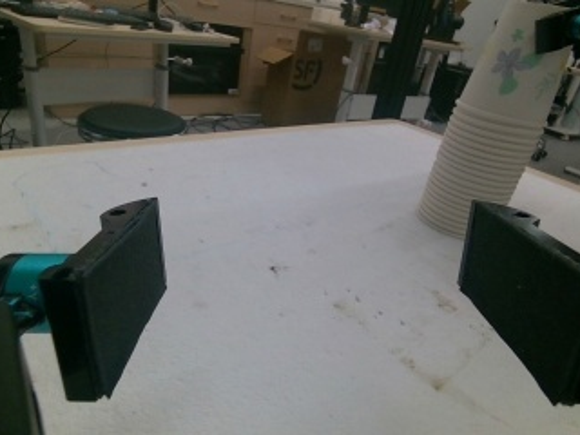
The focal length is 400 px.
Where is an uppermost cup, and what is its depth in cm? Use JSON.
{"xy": [510, 89], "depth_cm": 29.9}
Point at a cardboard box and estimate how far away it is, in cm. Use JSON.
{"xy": [305, 71], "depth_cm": 263.1}
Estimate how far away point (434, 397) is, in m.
0.195
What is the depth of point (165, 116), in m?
1.267
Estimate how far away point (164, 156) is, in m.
0.413
